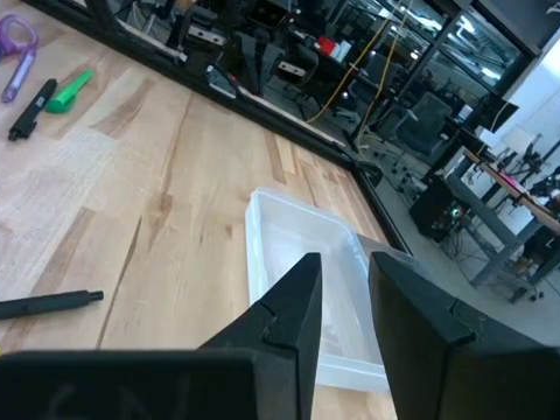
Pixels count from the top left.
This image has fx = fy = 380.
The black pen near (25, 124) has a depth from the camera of 12.8 inches.
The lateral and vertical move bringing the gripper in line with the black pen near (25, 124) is 10.3 inches to the left and 0.4 inches up.
